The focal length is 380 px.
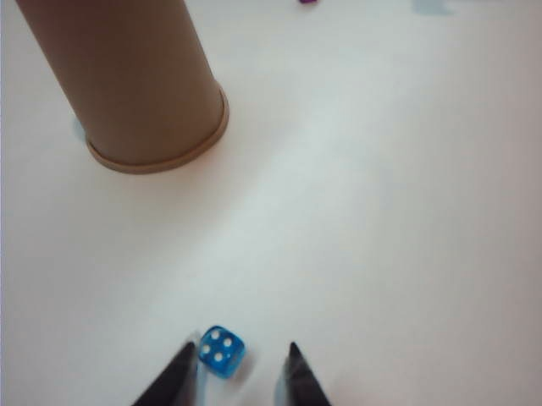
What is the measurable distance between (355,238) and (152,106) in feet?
0.319

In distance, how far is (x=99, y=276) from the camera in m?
0.151

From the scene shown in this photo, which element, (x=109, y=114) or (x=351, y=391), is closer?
(x=351, y=391)

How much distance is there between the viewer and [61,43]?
13.5cm

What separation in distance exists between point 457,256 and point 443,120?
7.2cm

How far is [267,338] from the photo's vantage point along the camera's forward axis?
0.429ft

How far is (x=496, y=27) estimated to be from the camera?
0.218 meters

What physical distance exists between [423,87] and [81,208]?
0.569 ft

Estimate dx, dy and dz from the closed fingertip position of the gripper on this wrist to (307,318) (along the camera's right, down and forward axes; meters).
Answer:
(0.020, 0.002, 0.038)

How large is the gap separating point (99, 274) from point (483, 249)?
5.75 inches

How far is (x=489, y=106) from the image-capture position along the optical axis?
183 millimetres

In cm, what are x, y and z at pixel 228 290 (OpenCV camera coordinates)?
(-1.9, 3.2, 14.2)

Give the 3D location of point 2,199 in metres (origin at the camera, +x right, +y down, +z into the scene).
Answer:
(-0.128, -0.002, 0.179)

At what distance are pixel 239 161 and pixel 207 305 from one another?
7.0cm

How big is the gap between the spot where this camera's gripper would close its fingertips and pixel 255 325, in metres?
0.039

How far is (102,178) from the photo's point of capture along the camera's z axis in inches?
7.15

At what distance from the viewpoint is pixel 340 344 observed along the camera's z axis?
12.7cm

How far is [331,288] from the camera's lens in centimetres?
13.9

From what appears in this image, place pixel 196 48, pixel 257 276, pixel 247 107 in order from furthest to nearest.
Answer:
pixel 247 107, pixel 196 48, pixel 257 276

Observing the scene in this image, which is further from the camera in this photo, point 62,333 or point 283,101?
point 283,101

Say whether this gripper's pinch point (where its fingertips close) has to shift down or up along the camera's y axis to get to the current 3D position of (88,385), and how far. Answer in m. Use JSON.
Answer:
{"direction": "down", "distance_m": 0.022}

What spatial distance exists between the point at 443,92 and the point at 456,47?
0.128 ft

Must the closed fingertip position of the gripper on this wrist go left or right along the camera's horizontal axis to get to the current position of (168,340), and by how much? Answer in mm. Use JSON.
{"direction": "left", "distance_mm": 29}

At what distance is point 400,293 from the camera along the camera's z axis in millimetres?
135

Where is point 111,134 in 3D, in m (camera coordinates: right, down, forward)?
(-0.072, -0.030, 0.167)

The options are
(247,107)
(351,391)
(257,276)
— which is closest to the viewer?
(351,391)

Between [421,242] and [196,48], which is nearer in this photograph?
[421,242]
